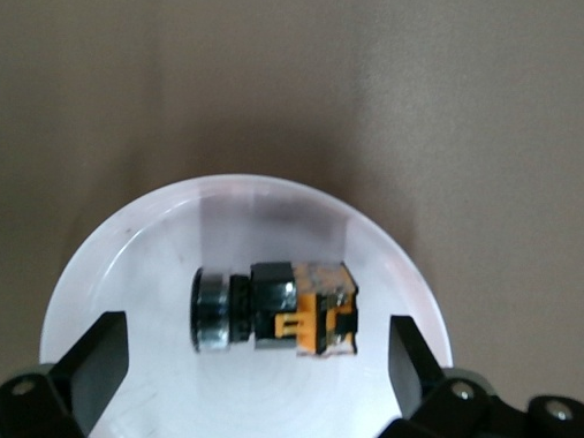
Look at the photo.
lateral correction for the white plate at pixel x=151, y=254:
left 5.4 cm
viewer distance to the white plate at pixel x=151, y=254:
20.7 cm
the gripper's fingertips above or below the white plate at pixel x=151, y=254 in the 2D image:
below
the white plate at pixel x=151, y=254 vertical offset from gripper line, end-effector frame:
up 1.2 cm
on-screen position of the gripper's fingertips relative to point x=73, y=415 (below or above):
above
